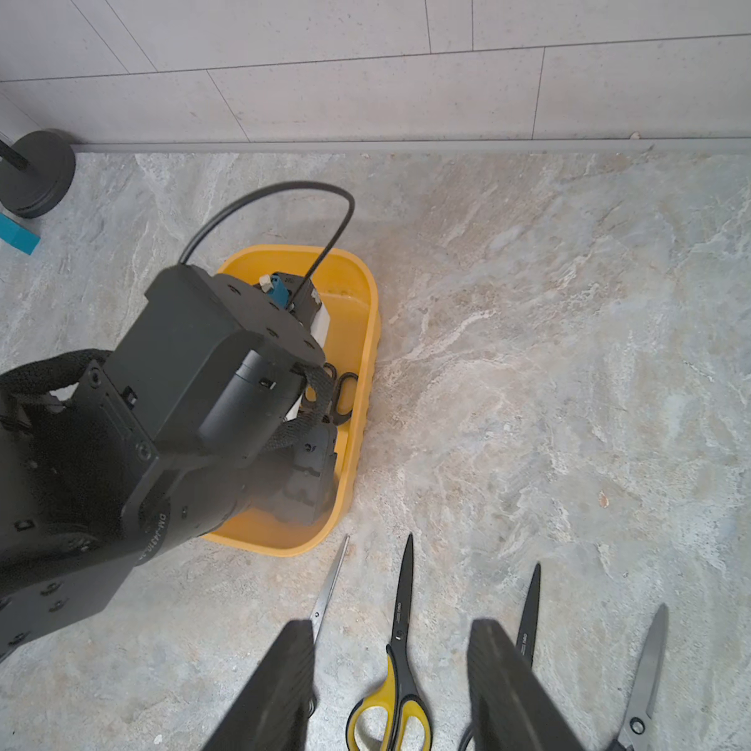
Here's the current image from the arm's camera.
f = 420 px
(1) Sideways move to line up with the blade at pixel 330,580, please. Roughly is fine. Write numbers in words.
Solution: Left: two inches
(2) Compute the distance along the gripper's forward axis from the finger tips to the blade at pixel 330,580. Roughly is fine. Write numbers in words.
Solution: Eight inches
